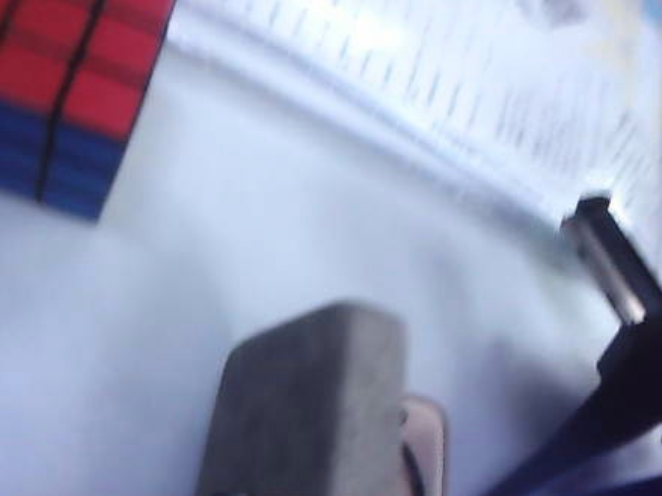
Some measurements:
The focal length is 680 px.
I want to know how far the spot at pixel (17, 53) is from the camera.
Depth: 16.9 centimeters.
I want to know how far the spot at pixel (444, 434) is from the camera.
Depth: 22.6 centimeters.
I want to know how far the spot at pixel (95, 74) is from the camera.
Depth: 17.5 centimeters.
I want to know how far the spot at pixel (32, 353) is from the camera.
Depth: 19.9 centimeters.
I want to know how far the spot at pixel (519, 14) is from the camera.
Depth: 32.3 centimeters.
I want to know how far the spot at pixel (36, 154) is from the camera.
Depth: 18.4 centimeters.
